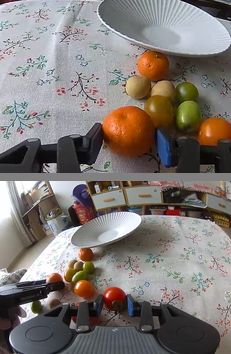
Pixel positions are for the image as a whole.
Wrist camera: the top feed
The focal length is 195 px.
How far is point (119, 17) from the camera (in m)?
0.292
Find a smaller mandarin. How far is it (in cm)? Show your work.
Location: (153, 65)
Edge pixels: (139, 58), (168, 72)
Span in the image = √((168 - 139)² + (72 - 58)²) = 32 px
Actual span ≈ 3.8 cm
Distance = focal length · actual span / span in the image = 195 · 3.8 / 32 = 23.2 cm
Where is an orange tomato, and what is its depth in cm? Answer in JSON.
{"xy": [216, 131], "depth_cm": 16.1}
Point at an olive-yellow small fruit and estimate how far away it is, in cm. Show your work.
Location: (158, 110)
Edge pixels: (151, 96), (169, 125)
Span in the image = √((169 - 151)² + (125 - 96)²) = 34 px
Actual span ≈ 3.2 cm
Distance = focal length · actual span / span in the image = 195 · 3.2 / 34 = 18.4 cm
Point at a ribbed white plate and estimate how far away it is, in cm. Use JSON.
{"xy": [186, 17], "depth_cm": 33.6}
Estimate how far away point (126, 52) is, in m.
0.270
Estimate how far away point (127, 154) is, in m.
0.141
